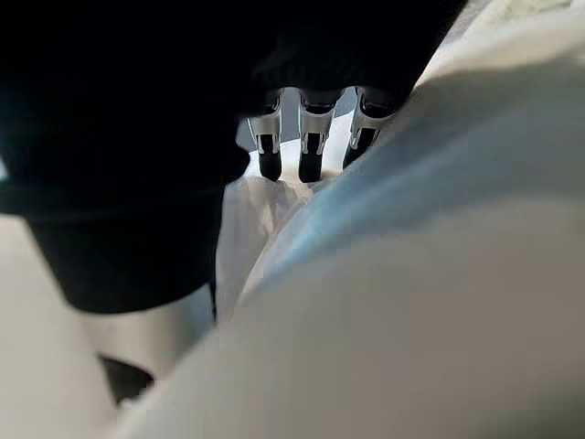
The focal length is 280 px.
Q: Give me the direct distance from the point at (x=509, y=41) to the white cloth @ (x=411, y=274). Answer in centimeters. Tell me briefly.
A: Just about 12.4 cm.
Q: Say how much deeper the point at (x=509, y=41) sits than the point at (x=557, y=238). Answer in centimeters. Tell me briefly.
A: Roughly 5.3 cm.
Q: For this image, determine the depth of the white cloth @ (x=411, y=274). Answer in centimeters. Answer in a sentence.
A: The depth is 6.1 cm.
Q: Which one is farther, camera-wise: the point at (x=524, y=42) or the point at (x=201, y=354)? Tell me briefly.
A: Looks like the point at (x=524, y=42).
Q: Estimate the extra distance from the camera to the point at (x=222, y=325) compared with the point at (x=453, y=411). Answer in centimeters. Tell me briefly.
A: 2.3 cm more distance.
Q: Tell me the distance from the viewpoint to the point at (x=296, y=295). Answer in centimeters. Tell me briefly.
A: Roughly 7.5 cm from the viewpoint.
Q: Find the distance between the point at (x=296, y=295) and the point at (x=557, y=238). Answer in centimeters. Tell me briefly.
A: Around 6.2 cm, point to point.
